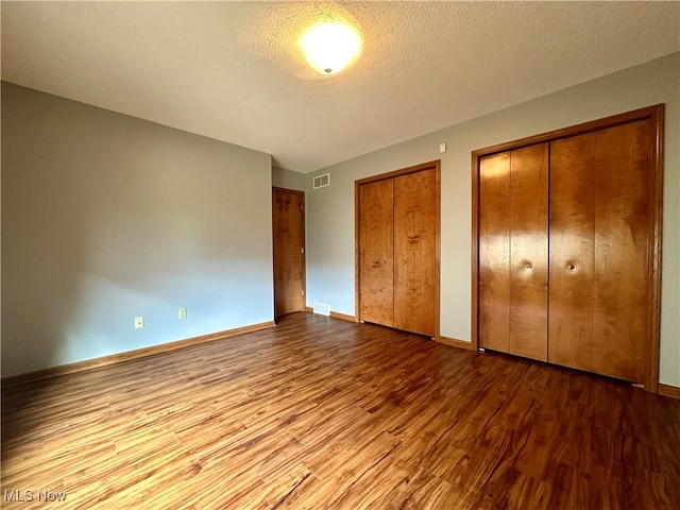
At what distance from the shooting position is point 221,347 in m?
2.97

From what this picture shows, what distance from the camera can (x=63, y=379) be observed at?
223cm

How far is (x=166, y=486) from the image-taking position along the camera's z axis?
120cm

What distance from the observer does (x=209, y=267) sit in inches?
128

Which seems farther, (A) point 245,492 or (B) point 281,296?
(B) point 281,296

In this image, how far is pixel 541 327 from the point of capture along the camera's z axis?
2455mm

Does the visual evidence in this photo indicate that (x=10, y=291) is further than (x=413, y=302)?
No

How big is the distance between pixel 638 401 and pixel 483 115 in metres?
2.77

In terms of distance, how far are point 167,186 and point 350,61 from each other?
7.87ft

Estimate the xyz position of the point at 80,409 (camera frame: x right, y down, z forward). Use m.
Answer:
(-1.86, 1.10, 1.81)

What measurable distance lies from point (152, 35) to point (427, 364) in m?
3.36

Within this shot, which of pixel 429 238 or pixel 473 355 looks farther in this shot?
pixel 429 238

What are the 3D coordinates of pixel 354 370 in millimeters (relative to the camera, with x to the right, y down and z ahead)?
(134, 1081, 2373)

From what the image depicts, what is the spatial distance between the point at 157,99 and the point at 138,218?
47.8 inches

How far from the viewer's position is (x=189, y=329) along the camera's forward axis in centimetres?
308

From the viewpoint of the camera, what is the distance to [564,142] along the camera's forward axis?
7.57 ft

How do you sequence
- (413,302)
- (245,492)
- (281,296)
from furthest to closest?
(281,296)
(413,302)
(245,492)

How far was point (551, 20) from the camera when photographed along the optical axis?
1.56m

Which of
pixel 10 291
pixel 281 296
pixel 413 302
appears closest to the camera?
pixel 10 291

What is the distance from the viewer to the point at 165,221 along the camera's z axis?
290 centimetres

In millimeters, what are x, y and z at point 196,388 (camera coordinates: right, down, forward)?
(-1183, 1096, 2080)

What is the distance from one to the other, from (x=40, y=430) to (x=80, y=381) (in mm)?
729

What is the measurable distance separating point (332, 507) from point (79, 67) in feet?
10.8
